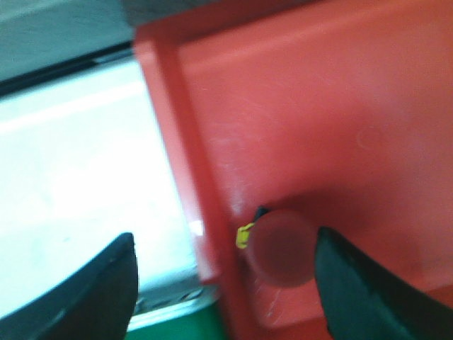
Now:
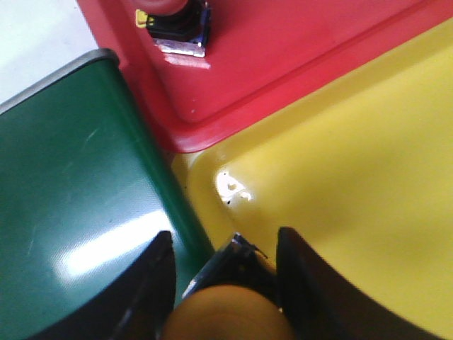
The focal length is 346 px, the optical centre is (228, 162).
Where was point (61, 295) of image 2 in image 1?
out of view
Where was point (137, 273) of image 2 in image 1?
on the gripper
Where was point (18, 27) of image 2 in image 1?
[97, 187]
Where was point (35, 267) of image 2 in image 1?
out of view
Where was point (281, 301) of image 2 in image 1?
on the gripper
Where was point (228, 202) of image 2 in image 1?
out of view
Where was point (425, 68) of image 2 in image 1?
out of view
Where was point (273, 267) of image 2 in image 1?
on the gripper
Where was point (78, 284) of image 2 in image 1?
out of view
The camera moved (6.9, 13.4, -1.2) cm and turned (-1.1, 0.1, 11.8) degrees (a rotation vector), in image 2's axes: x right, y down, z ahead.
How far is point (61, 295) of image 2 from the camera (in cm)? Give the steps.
Same point in image 1: out of view, so can't triangulate
Depth ≈ 17.7 cm
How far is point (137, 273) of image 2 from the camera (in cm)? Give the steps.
Same point in image 1: it moves with the camera, so can't triangulate
Depth ≈ 8.6 cm
